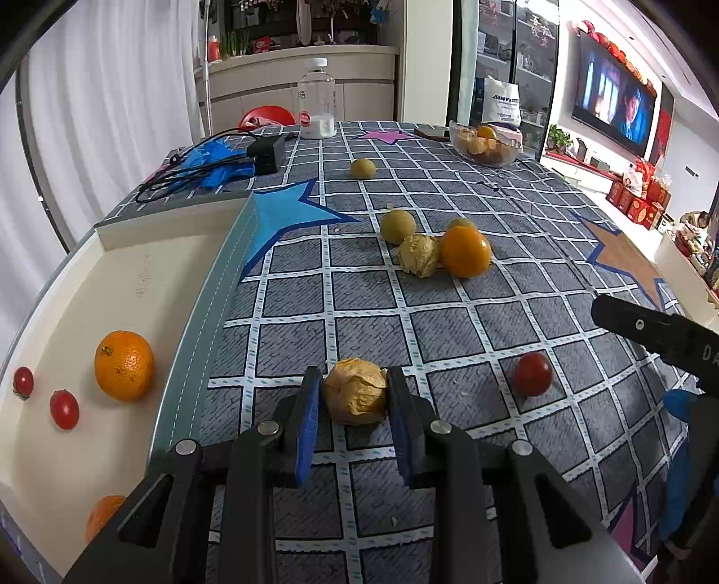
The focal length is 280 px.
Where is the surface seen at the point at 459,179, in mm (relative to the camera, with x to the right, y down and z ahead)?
(134, -160, 301)

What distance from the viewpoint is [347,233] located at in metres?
0.213

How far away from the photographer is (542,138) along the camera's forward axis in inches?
61.64

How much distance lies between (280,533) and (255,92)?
1.689 meters

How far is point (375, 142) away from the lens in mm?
410

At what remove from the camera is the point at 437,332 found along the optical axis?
14.8 centimetres

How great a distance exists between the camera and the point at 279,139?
0.311 m

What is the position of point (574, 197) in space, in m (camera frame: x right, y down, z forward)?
(0.339, -0.167, 0.295)

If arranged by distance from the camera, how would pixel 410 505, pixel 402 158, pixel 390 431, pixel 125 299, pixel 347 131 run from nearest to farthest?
pixel 410 505 → pixel 390 431 → pixel 125 299 → pixel 402 158 → pixel 347 131

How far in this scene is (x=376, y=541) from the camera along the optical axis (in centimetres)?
7.9

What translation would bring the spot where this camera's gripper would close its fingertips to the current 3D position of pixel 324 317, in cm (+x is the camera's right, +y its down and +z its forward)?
(-1.6, -2.9, 2.5)

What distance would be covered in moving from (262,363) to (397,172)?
28.0 centimetres

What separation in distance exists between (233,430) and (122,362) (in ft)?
0.216

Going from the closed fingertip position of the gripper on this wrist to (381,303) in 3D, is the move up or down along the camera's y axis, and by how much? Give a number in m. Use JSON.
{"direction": "up", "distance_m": 0.037}

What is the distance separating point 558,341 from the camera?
0.140 m

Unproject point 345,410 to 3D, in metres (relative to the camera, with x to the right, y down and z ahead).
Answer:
(-0.003, 0.040, 0.102)

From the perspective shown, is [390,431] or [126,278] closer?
[390,431]

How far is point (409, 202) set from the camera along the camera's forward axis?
0.254 meters

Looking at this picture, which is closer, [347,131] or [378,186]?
[378,186]

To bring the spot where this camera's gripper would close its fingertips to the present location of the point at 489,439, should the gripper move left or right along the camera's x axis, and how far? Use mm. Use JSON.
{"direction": "right", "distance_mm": 64}

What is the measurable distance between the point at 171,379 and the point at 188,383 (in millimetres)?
14

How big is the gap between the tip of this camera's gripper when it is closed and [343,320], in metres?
0.036

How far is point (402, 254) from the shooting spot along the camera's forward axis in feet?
0.570

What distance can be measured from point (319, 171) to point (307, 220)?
12.6 centimetres

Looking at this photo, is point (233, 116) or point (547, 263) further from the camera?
point (233, 116)

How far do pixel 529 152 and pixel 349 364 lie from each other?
99.87 inches

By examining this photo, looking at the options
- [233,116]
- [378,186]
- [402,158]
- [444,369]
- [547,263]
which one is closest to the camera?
[444,369]
